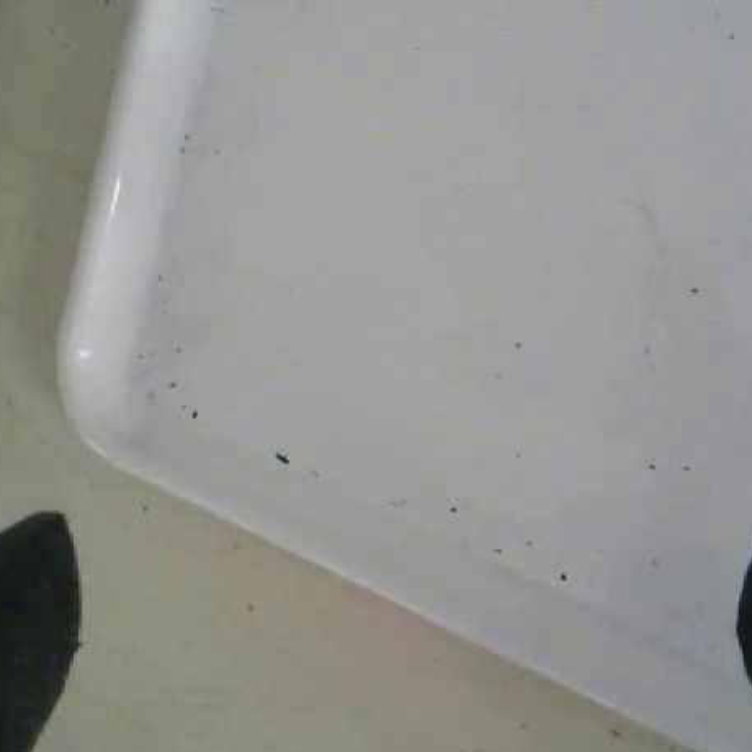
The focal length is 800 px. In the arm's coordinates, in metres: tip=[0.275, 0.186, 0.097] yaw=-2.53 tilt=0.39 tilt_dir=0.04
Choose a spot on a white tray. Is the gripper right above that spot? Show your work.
White tray: pixel (483, 260)
Spot straight below the gripper: (531, 431)
Error right in the picture ~ -0.015 m
Error up in the picture ~ 0.045 m
Picture right, in the arm's axes = (cos(yaw), sin(yaw)) = (cos(-2.53), sin(-2.53)) = (-0.819, -0.574)
Picture up, in the arm's axes = (-sin(yaw), cos(yaw)) = (0.574, -0.819)
Move = error right * picture right + error up * picture up = -0.015 * (-0.819, -0.574) + 0.045 * (0.574, -0.819) = (0.038, -0.028) m
Target = tip + move = (0.275, 0.186) + (0.038, -0.028) = (0.313, 0.158) m
Length of the move = sqrt(0.038**2 + (-0.028)**2) = 0.047 m
Lined up (within 0.02 m)? 0.047 >= 0.02, so no
